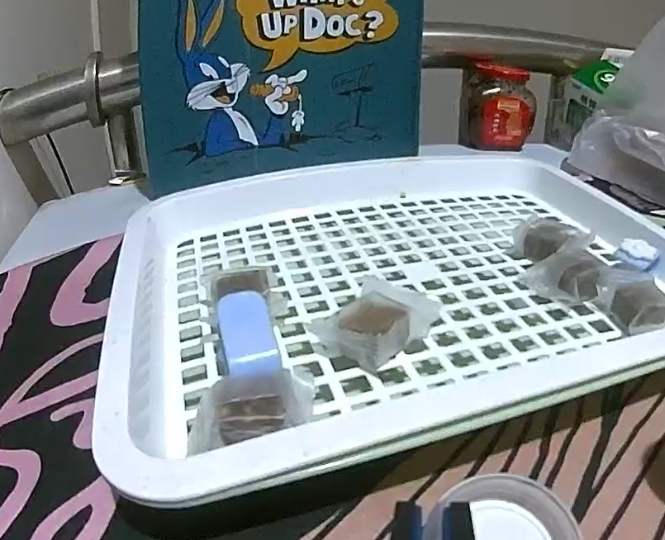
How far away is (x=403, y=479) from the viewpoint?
0.167 meters

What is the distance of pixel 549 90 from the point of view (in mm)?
628

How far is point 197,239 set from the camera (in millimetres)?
333

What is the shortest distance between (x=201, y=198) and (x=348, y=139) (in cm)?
18.5

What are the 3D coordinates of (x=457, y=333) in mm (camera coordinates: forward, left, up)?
(222, -56, -28)

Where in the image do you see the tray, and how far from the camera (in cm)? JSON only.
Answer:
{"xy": [142, 422], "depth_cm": 16.6}

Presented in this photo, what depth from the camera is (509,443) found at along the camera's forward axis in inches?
6.99

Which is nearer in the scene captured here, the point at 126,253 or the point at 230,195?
the point at 126,253

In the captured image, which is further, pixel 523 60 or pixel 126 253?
pixel 523 60

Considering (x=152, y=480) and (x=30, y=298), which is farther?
(x=30, y=298)

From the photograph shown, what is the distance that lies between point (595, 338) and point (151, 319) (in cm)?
21.2

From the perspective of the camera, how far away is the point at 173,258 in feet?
1.022

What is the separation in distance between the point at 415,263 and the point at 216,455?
176 millimetres

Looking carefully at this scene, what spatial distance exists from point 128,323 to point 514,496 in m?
0.166

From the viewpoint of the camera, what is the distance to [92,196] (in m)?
0.492

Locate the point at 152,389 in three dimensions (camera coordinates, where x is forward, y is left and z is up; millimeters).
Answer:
(193, 74, -44)

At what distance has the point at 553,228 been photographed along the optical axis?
0.912ft

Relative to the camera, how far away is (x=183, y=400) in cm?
19.6
